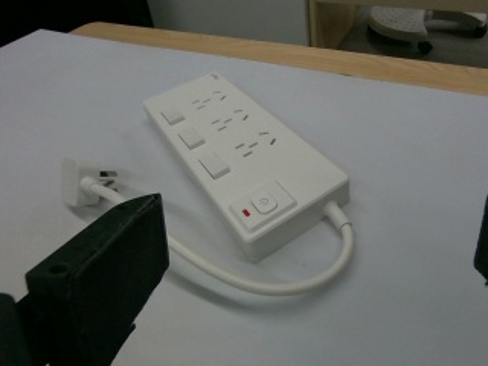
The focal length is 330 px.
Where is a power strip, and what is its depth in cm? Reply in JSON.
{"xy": [244, 162], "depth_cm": 25.1}
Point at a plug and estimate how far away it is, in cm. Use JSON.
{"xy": [78, 183], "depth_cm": 24.3}
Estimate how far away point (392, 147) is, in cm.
28.3
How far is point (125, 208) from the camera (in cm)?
8.3
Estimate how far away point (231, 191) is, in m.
0.232
